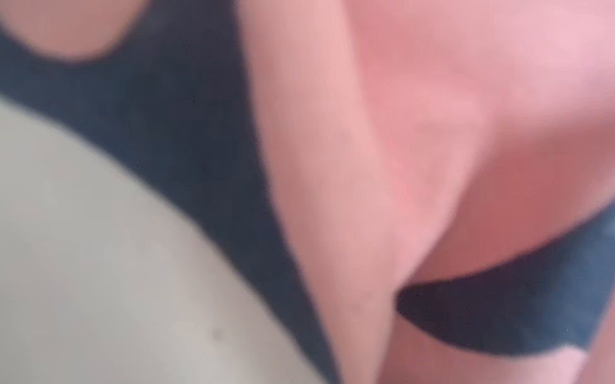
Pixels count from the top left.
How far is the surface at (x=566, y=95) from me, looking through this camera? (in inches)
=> It's 2.5 in away.
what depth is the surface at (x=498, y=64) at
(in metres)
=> About 0.059 m.
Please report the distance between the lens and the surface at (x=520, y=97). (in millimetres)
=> The camera is 62 mm from the surface at (x=520, y=97).
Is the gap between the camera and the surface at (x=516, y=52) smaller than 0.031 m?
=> nope
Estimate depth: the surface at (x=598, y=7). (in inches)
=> About 2.4 in from the camera.
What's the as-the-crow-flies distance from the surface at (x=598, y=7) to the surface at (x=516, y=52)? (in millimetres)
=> Straight line: 14 mm.
